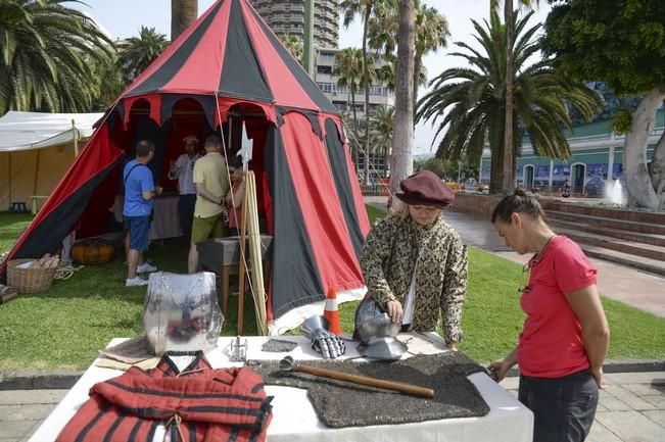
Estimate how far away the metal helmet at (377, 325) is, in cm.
230.7
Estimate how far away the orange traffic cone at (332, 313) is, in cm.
379.3
